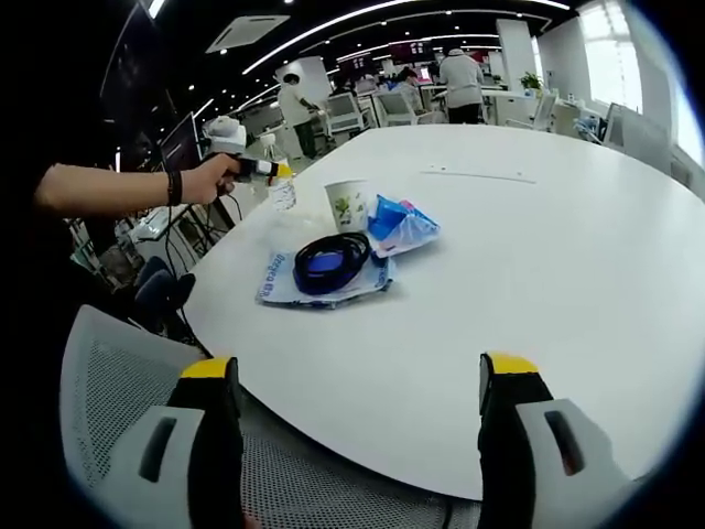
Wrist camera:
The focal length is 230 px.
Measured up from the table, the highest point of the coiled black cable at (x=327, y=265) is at 0.025 metres.
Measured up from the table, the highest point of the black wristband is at 0.227 metres.
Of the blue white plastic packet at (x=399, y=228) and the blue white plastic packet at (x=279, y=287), the blue white plastic packet at (x=279, y=287) is less tall.
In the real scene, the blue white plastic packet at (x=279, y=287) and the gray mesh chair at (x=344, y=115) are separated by 2.853 metres, point to point.
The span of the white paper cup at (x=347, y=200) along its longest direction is 0.078 metres.
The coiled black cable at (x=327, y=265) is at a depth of 0.342 metres.
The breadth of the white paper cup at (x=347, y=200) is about 0.053 metres.
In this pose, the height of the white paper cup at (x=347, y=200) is 0.094 metres.
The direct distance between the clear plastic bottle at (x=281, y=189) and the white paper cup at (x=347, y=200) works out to 0.179 metres.
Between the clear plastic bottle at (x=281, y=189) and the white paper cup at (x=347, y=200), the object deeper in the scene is the clear plastic bottle.
